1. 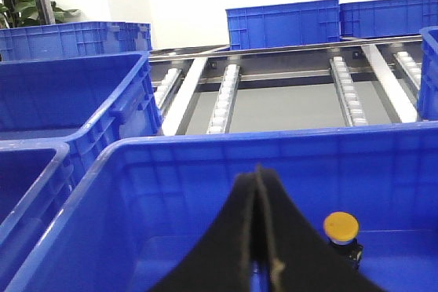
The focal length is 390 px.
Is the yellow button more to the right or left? right
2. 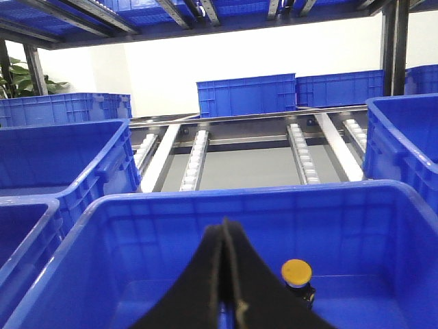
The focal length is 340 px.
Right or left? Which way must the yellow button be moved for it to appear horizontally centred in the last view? left
